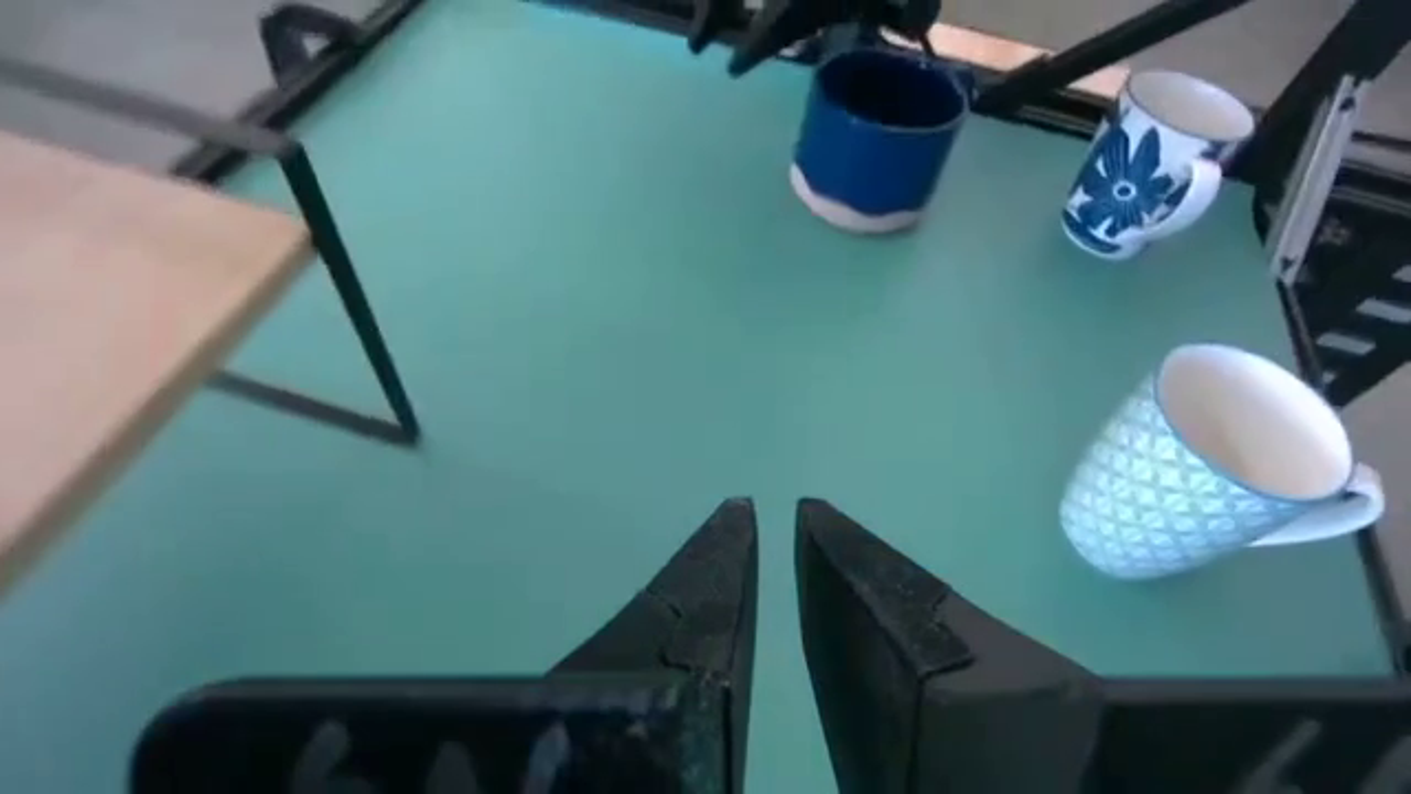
Question: If a robot asked for the leftmost of the dark blue mug seen at (889, 98) and the white mug seen at (1218, 473) picked the dark blue mug seen at (889, 98), did it make a mistake?
Answer: no

Question: If objects are stored in an array ordered by image column, with index 0 at the left, which gets index 0: the dark blue mug seen at (889, 98) or the floral mug seen at (1178, 129)?
Answer: the dark blue mug

Question: If the photo were rotated 180 degrees, which side would the floral mug seen at (1178, 129) end up on, left or right?
Answer: left

